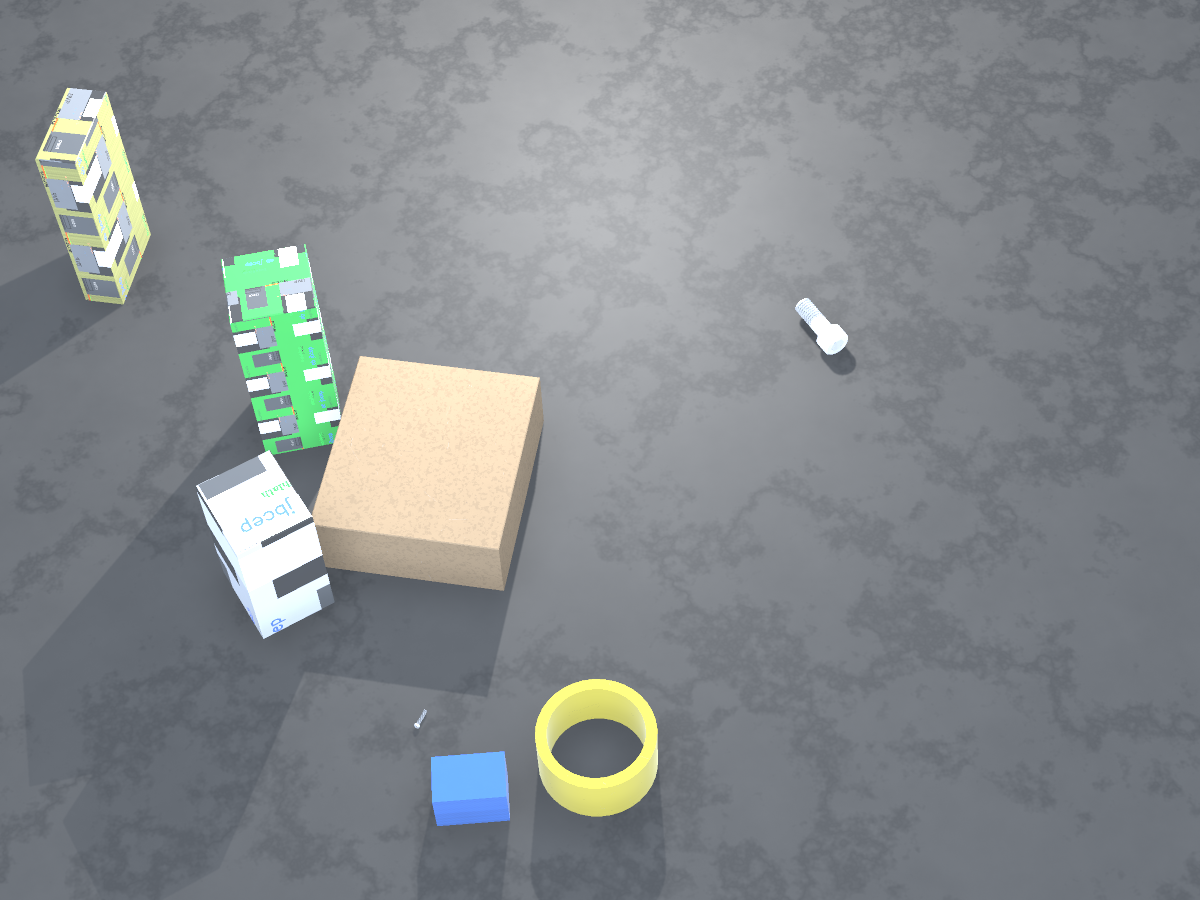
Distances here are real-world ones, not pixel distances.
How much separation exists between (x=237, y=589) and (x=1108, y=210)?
0.872 metres

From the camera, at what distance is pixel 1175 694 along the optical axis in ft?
5.428

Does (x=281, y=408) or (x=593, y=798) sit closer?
(x=593, y=798)

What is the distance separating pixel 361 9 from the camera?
84.13 inches

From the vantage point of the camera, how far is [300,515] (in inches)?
63.95

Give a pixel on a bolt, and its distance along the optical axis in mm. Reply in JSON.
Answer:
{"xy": [822, 327], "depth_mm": 1854}

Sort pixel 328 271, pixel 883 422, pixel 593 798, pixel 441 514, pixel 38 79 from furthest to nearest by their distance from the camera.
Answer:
pixel 38 79
pixel 328 271
pixel 883 422
pixel 441 514
pixel 593 798

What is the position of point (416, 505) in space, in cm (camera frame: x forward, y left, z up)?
(170.4, 14.9, -4.5)

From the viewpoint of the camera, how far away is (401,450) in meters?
1.736

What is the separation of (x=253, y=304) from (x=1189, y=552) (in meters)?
0.791

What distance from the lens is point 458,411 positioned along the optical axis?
175.8cm

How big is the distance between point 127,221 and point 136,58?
0.909 feet

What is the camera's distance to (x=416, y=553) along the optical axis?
170.4 cm

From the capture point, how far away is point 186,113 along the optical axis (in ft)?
6.755

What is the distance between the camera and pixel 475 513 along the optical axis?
1698 millimetres

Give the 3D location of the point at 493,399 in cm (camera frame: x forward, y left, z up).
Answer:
(176.4, 9.0, 4.2)

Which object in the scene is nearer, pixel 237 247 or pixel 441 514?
pixel 441 514

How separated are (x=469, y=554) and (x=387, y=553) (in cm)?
7.1
